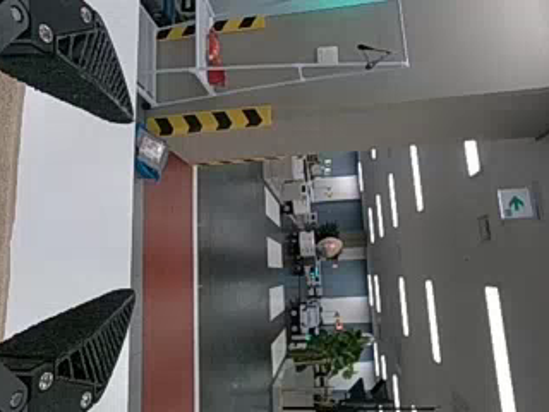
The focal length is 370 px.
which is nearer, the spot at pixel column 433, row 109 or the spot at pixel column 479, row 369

the spot at pixel column 433, row 109

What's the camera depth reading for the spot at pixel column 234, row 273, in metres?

approx. 4.45 metres

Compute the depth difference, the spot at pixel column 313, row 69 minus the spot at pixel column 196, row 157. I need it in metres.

approx. -0.63 metres

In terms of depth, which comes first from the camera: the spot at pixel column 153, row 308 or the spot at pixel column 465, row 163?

the spot at pixel column 153, row 308

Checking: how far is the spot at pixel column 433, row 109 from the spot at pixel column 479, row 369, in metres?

approx. 3.45 metres

